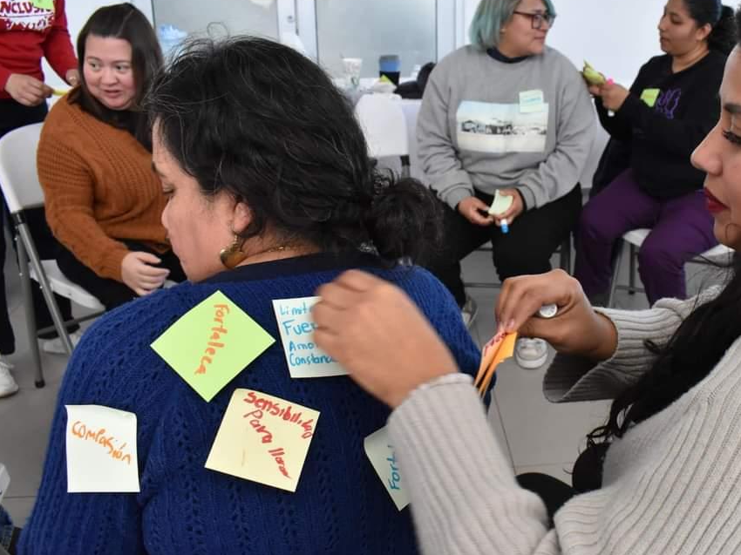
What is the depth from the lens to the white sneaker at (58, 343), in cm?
246.9
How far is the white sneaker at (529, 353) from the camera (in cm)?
248.2
